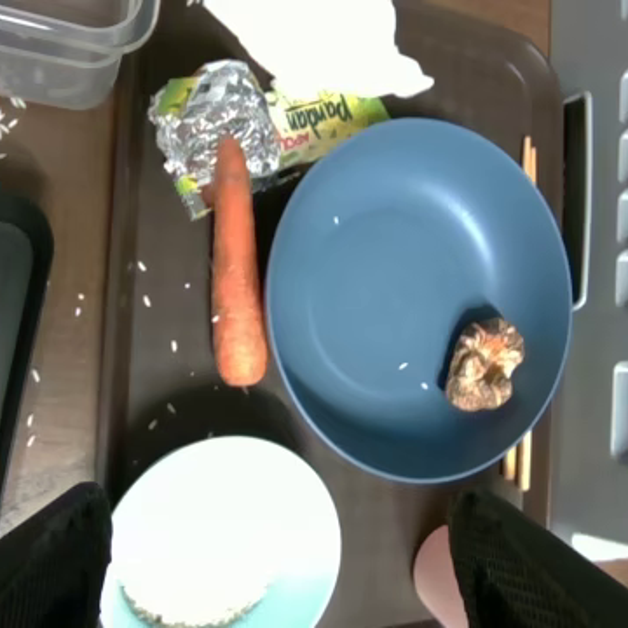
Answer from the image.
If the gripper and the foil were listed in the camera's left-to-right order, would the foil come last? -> no
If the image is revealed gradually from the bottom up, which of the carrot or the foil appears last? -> the foil
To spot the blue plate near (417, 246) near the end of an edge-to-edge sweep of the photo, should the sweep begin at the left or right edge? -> left
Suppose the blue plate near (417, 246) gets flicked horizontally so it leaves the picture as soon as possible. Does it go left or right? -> right
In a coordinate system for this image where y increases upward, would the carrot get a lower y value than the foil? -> yes
